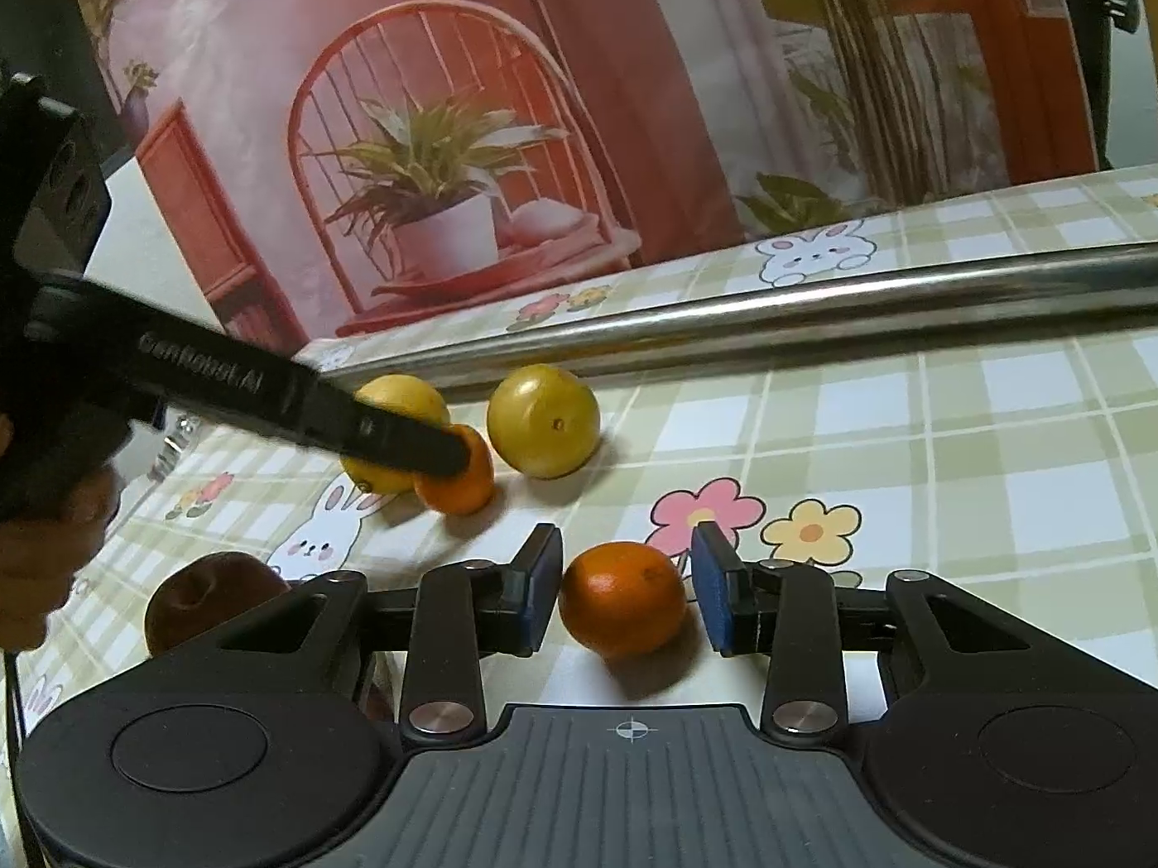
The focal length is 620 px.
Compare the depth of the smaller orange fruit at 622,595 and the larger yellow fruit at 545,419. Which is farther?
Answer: The larger yellow fruit.
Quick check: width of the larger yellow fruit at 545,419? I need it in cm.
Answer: 4.8 centimetres, roughly.
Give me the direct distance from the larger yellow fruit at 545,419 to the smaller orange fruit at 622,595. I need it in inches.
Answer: roughly 4.7 inches
